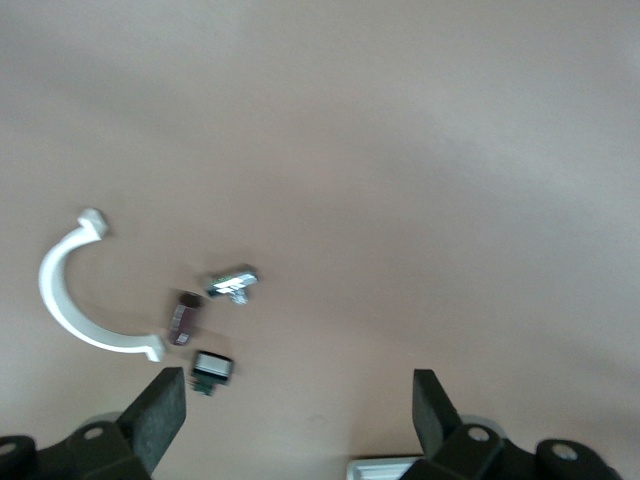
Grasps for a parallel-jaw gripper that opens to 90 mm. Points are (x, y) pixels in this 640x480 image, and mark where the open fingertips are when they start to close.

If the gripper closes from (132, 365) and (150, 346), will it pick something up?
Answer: No

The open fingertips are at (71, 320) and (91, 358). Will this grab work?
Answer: No

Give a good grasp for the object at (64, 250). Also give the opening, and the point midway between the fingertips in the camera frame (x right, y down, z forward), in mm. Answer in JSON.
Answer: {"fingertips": [[46, 313], [89, 302]], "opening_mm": 56, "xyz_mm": [-306, 77, 461]}

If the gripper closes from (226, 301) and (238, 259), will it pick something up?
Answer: Yes

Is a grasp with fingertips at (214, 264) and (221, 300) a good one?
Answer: Yes

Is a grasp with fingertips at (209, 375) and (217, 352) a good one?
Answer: Yes

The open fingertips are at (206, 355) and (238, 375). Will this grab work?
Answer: No

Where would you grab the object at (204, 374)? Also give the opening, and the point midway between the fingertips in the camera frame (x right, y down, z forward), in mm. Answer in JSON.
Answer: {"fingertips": [[188, 360], [239, 365]], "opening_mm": 67, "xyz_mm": [-144, 157, 509]}

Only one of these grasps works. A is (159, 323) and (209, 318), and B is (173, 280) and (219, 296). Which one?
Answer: A

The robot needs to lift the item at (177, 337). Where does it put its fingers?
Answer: [[167, 310], [204, 320]]

